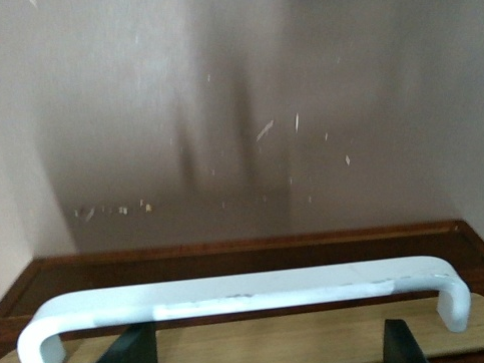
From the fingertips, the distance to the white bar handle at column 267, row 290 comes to 37 millimetres.
